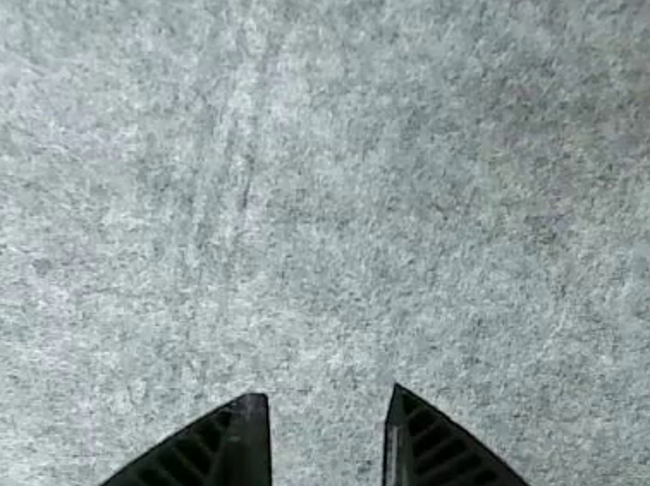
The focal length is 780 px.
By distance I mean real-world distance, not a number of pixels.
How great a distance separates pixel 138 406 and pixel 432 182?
0.093 metres

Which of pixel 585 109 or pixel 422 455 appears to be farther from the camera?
pixel 585 109

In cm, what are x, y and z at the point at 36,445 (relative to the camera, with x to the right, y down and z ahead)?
(-7.6, 5.3, 20.2)

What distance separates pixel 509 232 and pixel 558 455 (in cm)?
6.6

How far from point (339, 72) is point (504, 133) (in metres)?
0.039

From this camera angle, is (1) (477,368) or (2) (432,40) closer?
(2) (432,40)

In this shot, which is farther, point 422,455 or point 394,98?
point 394,98

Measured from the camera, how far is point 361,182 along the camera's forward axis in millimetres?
179

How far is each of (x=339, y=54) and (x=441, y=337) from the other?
0.238ft

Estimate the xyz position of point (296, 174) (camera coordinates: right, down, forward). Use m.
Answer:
(-0.006, -0.015, 0.177)

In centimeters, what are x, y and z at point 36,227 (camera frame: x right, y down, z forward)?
(-6.7, -0.4, 18.0)

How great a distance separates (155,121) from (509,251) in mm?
87

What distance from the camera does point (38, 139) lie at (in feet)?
0.566

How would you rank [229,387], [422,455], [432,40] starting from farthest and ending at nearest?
[229,387]
[432,40]
[422,455]

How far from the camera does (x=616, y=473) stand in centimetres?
21.1

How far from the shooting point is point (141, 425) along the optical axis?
200 millimetres

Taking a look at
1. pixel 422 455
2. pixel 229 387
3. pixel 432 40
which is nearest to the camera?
pixel 422 455

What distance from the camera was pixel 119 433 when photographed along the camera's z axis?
201 millimetres

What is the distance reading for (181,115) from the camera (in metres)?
0.172

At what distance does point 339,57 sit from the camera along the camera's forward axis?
0.168m

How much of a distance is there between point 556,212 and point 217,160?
3.08 inches

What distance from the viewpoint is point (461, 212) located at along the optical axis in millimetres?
182

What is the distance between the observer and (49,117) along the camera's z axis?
171 millimetres
